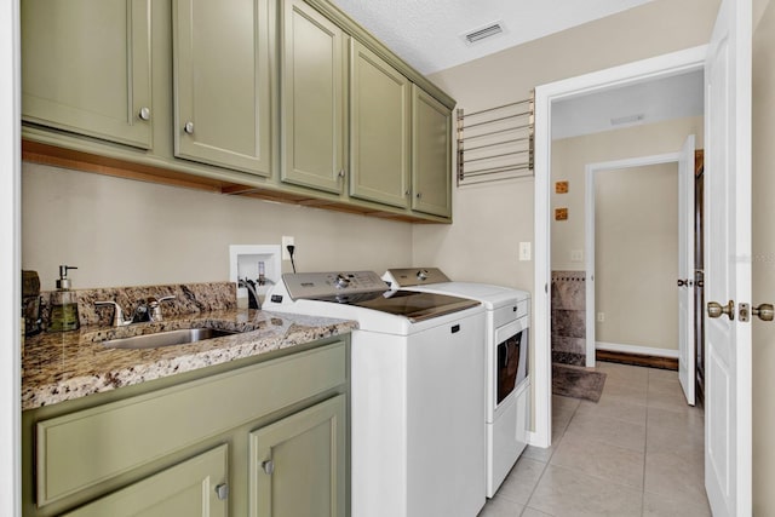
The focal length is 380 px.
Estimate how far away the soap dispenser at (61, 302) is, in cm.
110.2
